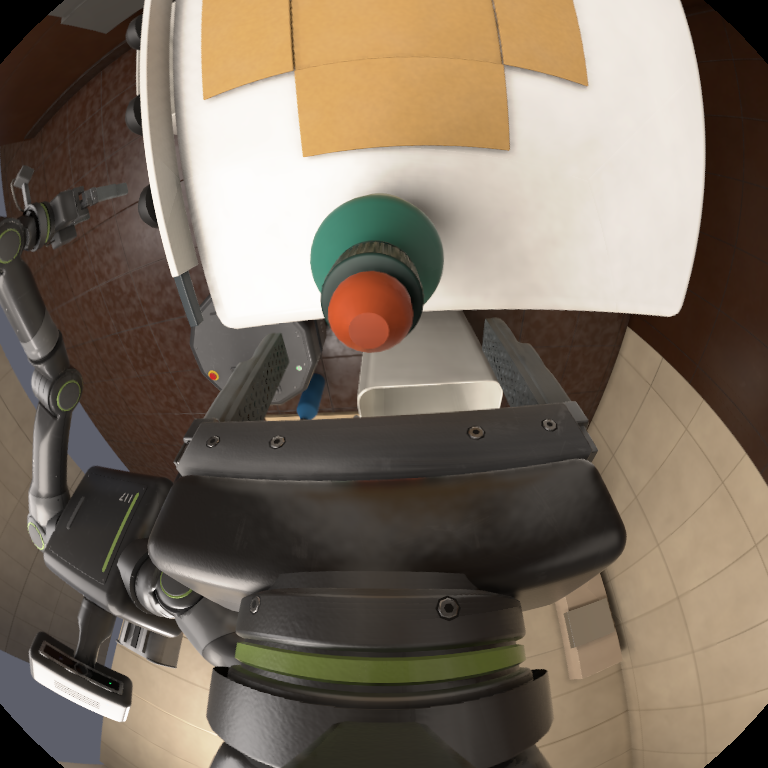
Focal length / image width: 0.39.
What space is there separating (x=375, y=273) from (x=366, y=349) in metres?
0.024

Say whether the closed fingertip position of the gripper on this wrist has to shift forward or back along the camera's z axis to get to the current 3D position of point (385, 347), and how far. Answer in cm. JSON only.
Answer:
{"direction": "back", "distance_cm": 6.6}

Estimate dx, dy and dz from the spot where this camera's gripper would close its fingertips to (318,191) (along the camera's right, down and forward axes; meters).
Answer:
(-0.058, -0.146, 0.063)

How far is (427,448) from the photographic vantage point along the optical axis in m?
0.069

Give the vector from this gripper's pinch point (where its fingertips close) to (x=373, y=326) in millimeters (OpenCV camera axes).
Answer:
(-3, 7, -75)

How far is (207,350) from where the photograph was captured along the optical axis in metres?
0.997

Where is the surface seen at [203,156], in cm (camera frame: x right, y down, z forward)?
(-17.1, -21.6, 19.1)

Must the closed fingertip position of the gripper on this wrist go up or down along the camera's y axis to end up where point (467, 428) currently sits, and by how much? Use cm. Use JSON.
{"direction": "down", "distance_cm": 3.5}

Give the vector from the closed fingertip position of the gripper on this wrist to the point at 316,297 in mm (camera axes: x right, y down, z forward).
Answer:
(-67, -62, 125)

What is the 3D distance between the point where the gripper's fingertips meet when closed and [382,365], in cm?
64.2

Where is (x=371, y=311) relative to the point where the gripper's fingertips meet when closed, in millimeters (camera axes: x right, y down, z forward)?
(-3, 4, -78)

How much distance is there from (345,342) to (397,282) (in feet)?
0.084

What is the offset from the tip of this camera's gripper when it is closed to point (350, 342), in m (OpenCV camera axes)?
(-0.010, 0.011, -0.070)

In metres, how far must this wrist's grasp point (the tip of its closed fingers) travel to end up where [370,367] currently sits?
0.644

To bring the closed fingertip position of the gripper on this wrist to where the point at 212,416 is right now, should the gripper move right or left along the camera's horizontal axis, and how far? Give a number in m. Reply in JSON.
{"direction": "left", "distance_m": 0.066}

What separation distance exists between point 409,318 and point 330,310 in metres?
0.025

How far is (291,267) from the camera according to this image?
0.878 ft

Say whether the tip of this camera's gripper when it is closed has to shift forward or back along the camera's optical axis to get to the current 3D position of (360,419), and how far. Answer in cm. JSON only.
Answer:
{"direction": "back", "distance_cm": 8.3}

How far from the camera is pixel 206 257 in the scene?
10.10 inches

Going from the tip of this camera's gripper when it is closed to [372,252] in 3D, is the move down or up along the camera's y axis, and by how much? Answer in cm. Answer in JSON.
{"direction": "up", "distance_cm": 2.0}
